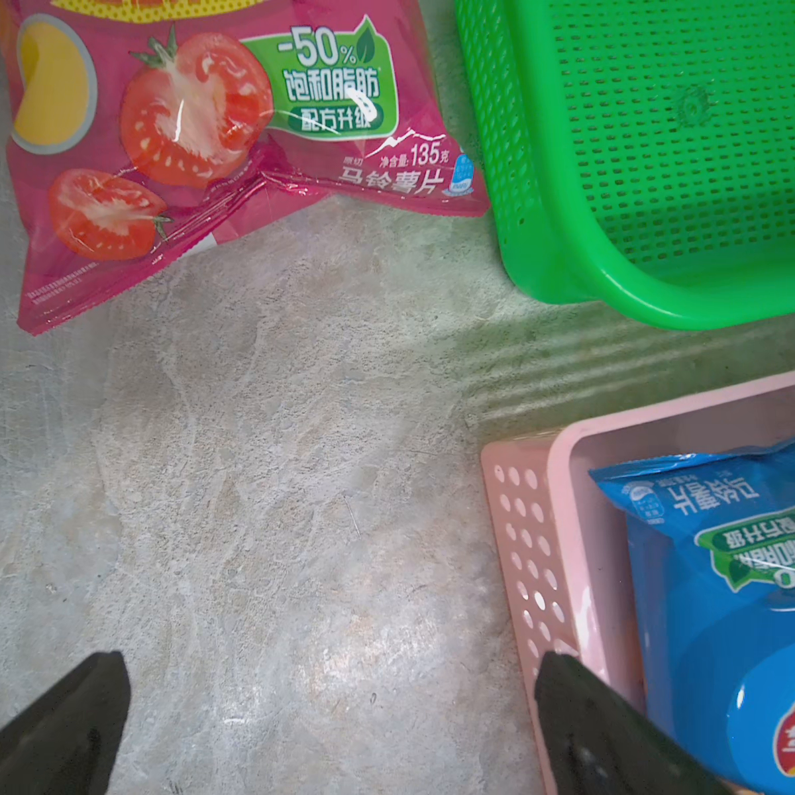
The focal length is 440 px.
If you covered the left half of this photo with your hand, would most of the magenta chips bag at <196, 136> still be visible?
no

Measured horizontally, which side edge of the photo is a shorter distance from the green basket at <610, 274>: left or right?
right

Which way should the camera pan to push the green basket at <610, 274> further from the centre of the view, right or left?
left

